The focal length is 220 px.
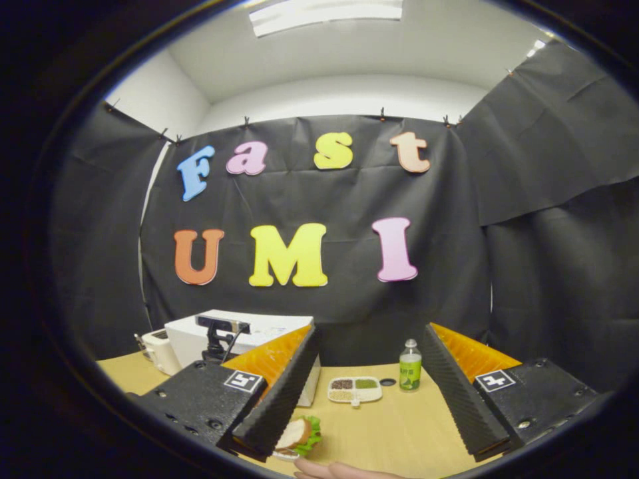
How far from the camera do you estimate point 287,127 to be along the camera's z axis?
105.4 centimetres

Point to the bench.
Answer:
(401,432)

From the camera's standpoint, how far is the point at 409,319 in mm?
722

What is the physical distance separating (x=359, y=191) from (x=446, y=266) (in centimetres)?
51.5

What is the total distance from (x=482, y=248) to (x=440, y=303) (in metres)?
0.317

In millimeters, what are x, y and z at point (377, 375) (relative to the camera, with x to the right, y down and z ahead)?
(167, 523, 564)

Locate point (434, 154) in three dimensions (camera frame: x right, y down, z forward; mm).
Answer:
(540, -484, 856)

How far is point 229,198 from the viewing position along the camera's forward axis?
3.226 feet

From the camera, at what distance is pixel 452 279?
27.98 inches

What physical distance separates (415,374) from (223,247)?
3.060ft

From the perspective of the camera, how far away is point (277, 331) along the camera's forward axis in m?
0.528

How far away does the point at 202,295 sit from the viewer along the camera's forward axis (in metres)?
0.878

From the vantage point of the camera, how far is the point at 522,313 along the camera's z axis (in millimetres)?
429

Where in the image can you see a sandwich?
(298,434)

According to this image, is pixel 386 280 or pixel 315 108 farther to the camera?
pixel 315 108

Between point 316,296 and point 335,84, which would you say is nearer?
point 316,296

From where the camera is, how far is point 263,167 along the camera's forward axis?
1.008 meters

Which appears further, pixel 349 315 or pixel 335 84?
pixel 335 84

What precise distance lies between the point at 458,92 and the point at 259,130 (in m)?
1.854
